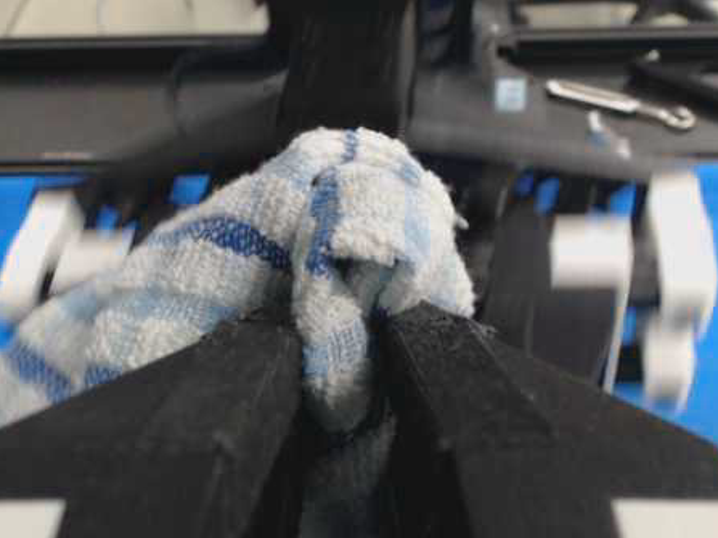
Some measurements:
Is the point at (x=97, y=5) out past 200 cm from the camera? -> yes
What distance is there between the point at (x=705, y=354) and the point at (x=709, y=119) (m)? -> Best guess: 0.251 m.
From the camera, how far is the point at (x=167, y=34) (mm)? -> Roughly 823 mm from the viewpoint.
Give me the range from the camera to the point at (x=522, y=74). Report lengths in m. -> 0.751 m, roughly.
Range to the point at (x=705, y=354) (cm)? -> The point at (x=705, y=354) sits about 54.9 cm away.
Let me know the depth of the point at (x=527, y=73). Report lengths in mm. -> It's roughly 788 mm from the lens.
